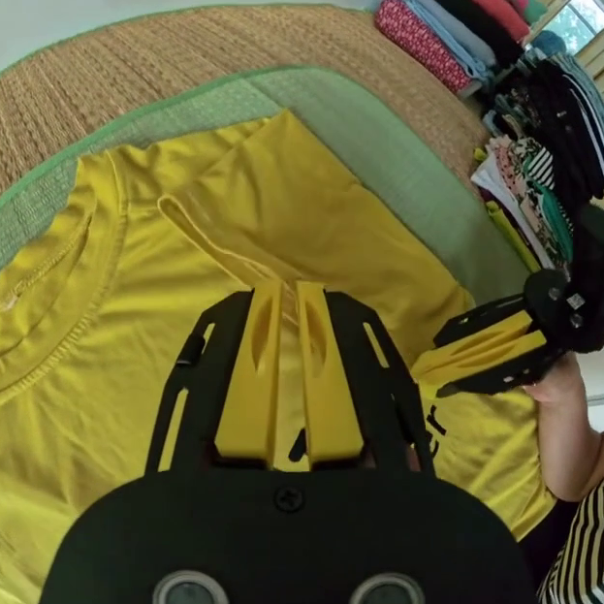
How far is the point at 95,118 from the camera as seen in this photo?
0.600 ft

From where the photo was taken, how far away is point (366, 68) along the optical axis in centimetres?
39.0

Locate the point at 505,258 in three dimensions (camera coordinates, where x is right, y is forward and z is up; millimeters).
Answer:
(329, 366, 67)

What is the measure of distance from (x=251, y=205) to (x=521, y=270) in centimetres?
45.2

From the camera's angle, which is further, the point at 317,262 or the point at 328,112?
the point at 328,112

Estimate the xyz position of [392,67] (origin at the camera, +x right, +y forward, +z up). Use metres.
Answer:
(0.201, 0.436, 0.502)

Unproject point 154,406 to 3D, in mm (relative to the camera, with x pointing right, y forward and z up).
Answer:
(-96, 155, -69)

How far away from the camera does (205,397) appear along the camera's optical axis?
0.072m

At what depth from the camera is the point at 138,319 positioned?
167 millimetres

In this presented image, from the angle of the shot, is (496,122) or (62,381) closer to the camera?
(62,381)

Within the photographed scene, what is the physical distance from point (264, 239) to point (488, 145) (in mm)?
594

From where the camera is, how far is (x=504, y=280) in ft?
1.138

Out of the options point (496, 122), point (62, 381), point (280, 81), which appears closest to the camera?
point (62, 381)

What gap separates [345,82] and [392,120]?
96mm

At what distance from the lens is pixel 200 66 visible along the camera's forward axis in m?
0.248

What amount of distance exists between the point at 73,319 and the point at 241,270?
0.423ft

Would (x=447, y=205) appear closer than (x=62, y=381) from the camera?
No

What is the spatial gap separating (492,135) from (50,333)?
3.057 ft

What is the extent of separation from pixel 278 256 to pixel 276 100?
0.697 ft

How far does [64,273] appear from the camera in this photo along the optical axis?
0.151m

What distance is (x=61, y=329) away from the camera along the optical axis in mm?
143

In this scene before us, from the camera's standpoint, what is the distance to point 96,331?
15.4 centimetres

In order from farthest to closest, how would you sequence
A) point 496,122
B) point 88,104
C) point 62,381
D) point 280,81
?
point 496,122
point 280,81
point 88,104
point 62,381
